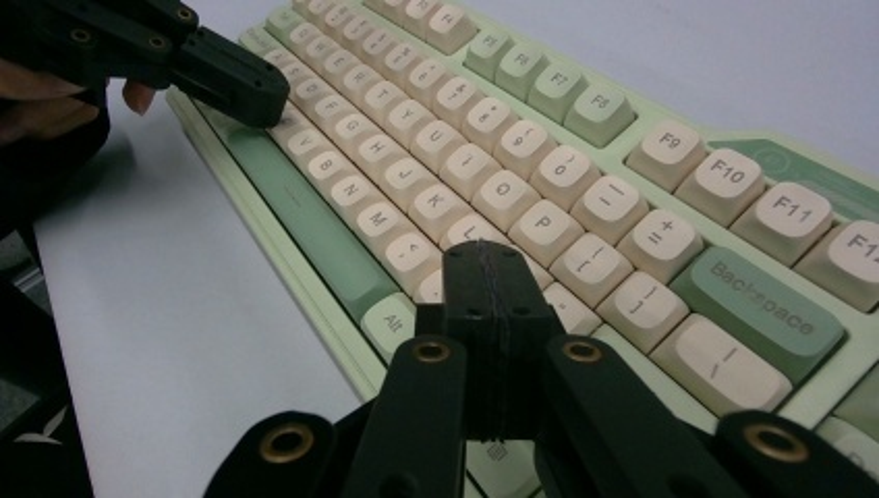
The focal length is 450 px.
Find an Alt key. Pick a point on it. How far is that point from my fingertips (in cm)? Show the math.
Where the fingertips would meet: pixel (474, 275), depth ~ 11.2 cm
Alt key: pixel (397, 312), depth ~ 14.0 cm
Forward = object depth - fingertip depth = 14.0 - 11.2 = 2.8 cm
Right of the fingertips ~ -2.2 cm
Down from the fingertips ~ 1.3 cm
Straight-line distance = sqrt(forward**2 + right**2 + down**2) = sqrt(2.8**2 + (-2.2)**2 + 1.3**2) = 3.8 cm
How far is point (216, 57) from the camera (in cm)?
17.3
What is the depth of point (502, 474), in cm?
11.0
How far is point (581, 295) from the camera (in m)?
0.132
